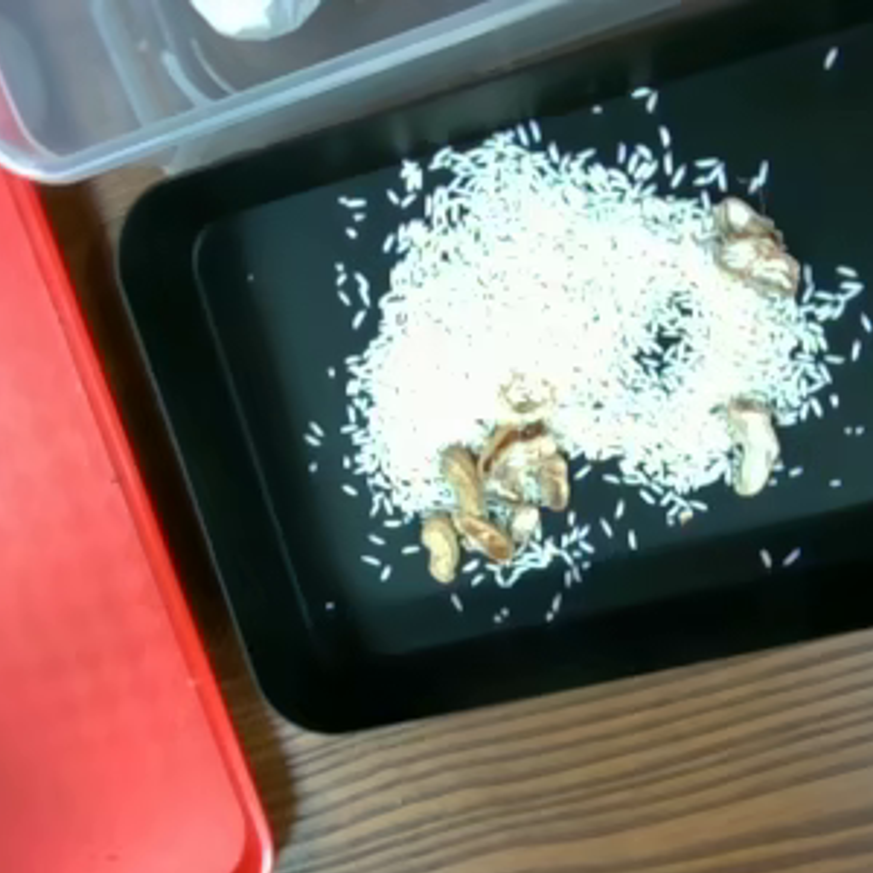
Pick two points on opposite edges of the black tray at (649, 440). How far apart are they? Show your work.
Real size ~ 19.8 cm
Edges: (570, 56), (695, 660)
Size in the image = sqrt((695 - 570)**2 + (660 - 56)**2) = 617 px
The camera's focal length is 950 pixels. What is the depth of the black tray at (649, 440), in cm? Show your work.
Depth = focal length * real size / size in the image = 950 * 19.8 / 617 = 30.5 cm
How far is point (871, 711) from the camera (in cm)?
34.0
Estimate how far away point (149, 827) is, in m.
0.39
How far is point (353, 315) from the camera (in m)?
0.32
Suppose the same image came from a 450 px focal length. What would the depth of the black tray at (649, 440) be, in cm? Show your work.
Depth = focal length * real size / size in the image = 450 * 19.8 / 617 = 14.4 cm
